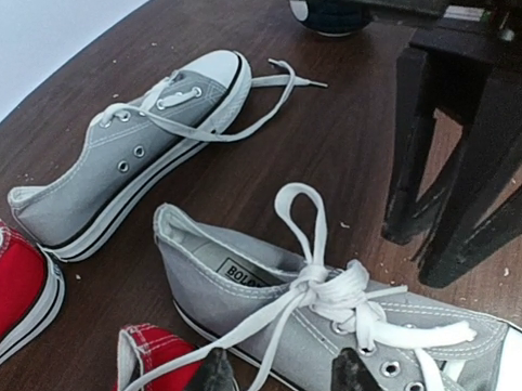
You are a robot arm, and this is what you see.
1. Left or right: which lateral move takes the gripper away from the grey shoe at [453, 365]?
left
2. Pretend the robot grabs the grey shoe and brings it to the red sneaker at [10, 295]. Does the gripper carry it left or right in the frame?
left
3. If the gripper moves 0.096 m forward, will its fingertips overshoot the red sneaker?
yes
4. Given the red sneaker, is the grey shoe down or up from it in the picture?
down
